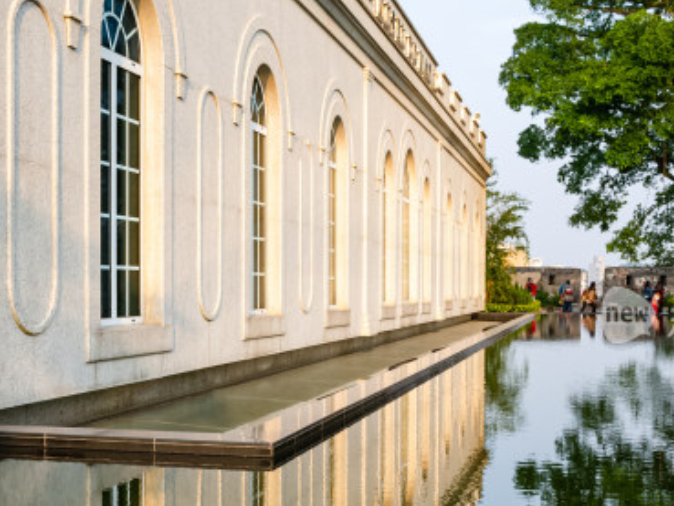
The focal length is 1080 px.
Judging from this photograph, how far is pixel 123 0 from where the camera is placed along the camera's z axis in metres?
11.5

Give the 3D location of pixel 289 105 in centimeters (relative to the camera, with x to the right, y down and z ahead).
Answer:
(-76, -231, 1702)

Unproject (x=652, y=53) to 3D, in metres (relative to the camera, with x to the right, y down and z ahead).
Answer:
(9.40, -5.91, 33.11)

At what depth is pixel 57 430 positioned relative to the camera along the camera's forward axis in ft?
26.4

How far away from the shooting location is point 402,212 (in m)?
27.4

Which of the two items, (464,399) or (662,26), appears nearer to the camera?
(464,399)

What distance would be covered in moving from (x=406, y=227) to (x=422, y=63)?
563 cm

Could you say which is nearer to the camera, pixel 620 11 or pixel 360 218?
pixel 360 218

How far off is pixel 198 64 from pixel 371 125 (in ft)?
34.9

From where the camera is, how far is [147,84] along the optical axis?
38.3ft

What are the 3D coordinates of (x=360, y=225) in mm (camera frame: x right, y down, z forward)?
(469, -546, 21879)

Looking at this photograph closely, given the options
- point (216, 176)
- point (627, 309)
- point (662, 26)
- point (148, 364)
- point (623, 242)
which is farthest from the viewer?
point (627, 309)

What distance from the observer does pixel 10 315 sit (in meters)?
8.69

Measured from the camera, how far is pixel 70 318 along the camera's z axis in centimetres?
965

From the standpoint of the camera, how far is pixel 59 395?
9380 mm

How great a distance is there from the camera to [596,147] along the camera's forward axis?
1512 inches

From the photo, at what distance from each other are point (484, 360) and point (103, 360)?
10.9m

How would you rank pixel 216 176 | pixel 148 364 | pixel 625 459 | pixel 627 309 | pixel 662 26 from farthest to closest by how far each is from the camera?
pixel 627 309 > pixel 662 26 > pixel 216 176 > pixel 148 364 > pixel 625 459

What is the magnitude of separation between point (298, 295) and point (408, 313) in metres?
10.2

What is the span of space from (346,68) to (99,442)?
14317 millimetres

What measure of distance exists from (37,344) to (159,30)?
13.8 feet

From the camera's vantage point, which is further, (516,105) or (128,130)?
(516,105)

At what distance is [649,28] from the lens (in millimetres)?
33468
